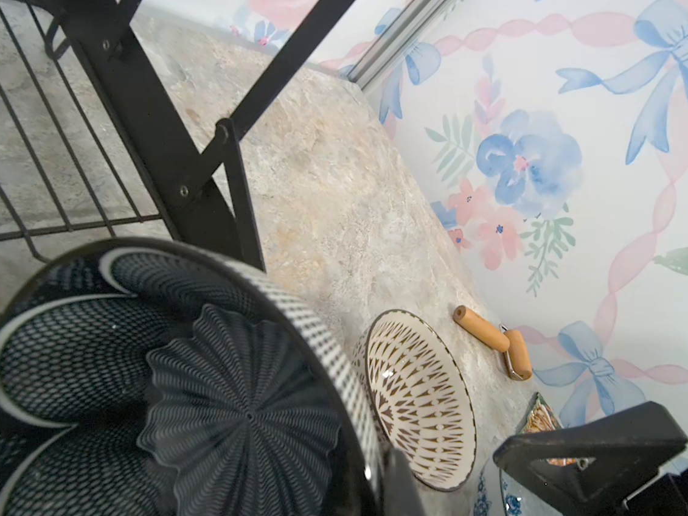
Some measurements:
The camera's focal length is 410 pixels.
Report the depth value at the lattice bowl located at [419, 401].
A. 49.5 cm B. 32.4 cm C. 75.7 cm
B

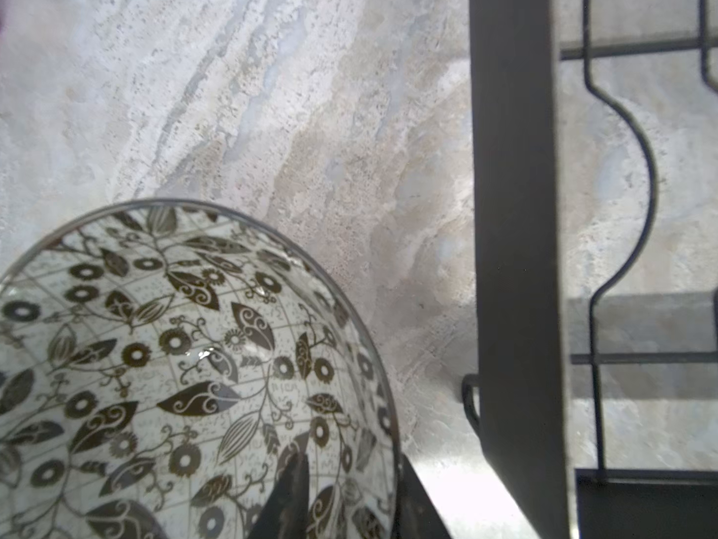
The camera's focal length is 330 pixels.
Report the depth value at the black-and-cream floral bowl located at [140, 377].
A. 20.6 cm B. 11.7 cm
B

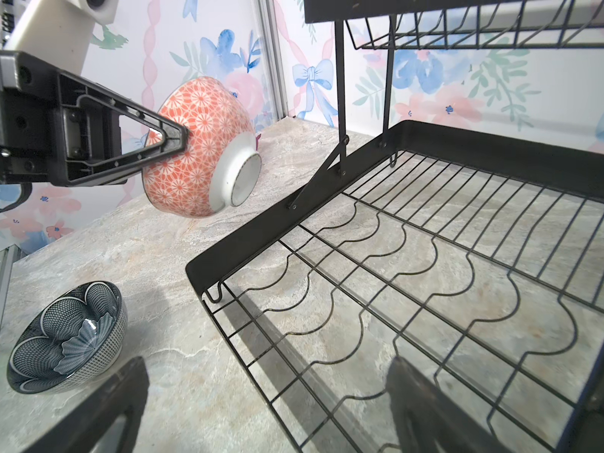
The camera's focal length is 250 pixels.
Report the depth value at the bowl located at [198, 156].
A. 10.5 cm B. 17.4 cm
B

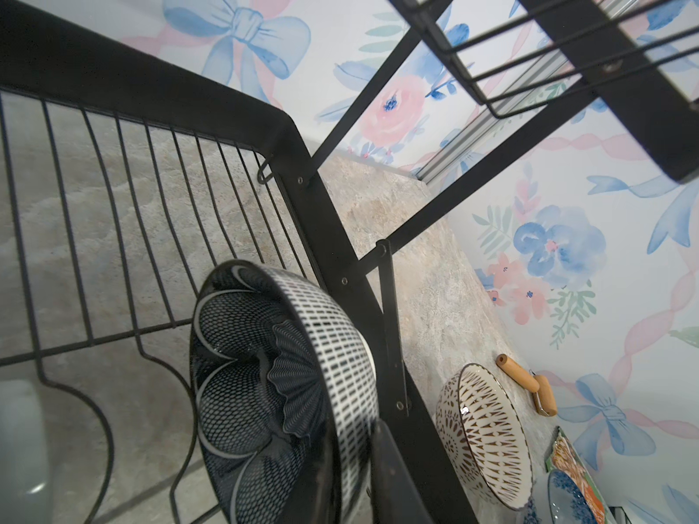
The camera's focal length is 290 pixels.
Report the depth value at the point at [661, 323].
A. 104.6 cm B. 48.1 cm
B

